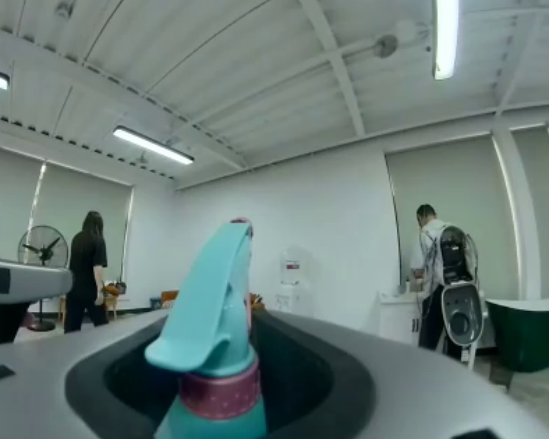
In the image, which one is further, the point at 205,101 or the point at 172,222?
the point at 172,222

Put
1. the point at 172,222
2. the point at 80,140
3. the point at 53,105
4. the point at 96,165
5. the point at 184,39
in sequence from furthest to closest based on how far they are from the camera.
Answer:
the point at 172,222
the point at 96,165
the point at 80,140
the point at 53,105
the point at 184,39

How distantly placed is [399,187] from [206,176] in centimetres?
303.2

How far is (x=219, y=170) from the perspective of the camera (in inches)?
138.57

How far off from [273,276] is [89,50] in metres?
3.314

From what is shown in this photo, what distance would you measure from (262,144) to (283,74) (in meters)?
1.349

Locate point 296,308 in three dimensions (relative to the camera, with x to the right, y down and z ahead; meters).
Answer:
(0.279, 1.053, 2.450)

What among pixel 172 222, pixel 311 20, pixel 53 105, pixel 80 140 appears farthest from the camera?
pixel 172 222

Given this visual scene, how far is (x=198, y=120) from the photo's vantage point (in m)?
2.184

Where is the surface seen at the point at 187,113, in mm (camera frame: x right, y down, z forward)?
(-974, -1248, 2131)

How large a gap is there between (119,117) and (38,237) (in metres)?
1.918

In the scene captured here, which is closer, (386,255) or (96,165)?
(386,255)

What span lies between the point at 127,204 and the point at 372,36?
4184 mm

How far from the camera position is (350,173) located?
2711mm

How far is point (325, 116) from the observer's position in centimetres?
239.5

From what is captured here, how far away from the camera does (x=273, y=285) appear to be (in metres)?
2.922

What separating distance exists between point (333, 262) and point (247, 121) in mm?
2037

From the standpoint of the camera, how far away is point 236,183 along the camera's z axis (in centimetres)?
351.9

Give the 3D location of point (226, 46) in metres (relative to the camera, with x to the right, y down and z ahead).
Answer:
(-0.323, -1.402, 1.370)

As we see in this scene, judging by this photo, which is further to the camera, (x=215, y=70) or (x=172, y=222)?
(x=172, y=222)

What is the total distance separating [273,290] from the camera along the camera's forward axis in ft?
9.544

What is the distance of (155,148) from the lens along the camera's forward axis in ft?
6.995

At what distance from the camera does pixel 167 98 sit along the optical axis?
1.832 m
